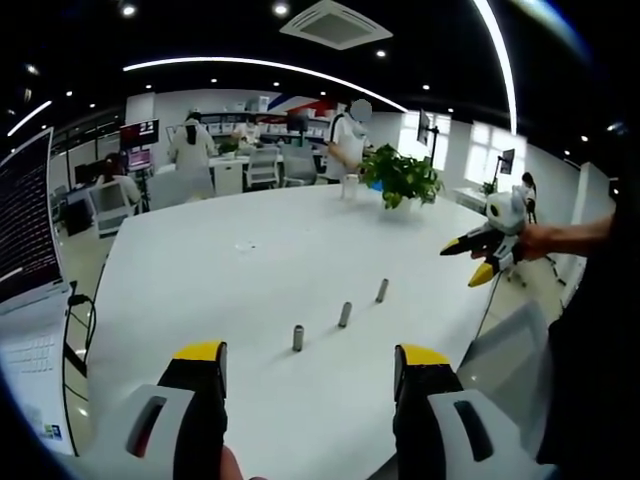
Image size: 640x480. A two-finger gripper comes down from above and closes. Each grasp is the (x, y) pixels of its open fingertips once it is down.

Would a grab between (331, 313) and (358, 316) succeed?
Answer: Yes

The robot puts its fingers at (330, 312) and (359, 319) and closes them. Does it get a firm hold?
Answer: Yes

